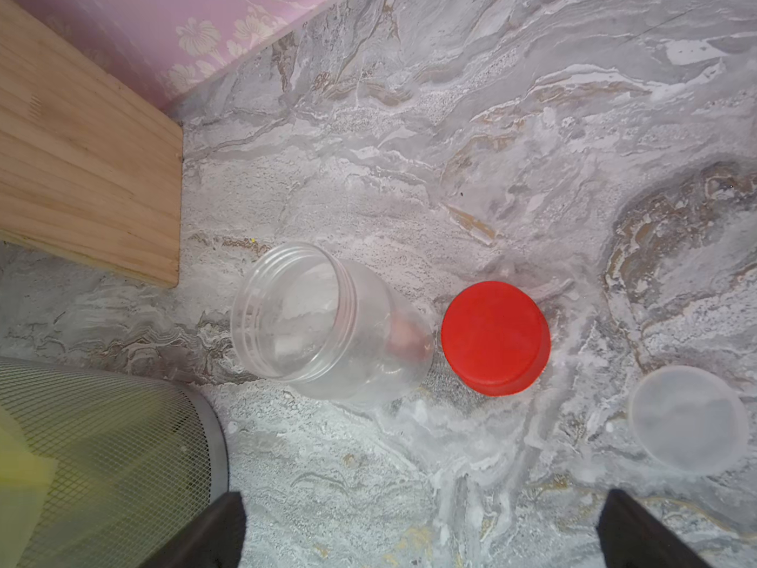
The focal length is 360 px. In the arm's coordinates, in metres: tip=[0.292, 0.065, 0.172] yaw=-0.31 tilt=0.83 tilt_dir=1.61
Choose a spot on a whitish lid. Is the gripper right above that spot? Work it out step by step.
Whitish lid: pixel (687, 416)
Where the gripper would land: (503, 462)
Offset right in the image ≈ 0.107 m
Offset up in the image ≈ 0.028 m
Image right, in the arm's axes = (cos(yaw), sin(yaw)) = (cos(-0.31), sin(-0.31)) = (0.952, -0.305)
Image up, in the arm's axes = (-sin(yaw), cos(yaw)) = (0.305, 0.952)
Move = offset right * image right + offset up * image up = 0.107 * (0.952, -0.305) + 0.028 * (0.305, 0.952) = (0.110, -0.006) m
Goal = tip + move = (0.292, 0.065) + (0.110, -0.006) = (0.402, 0.059) m
Length of the move = sqrt(0.110^2 + (-0.006)^2) = 0.110 m
Lined up (within 0.02 m)? 0.110 >= 0.02, so no
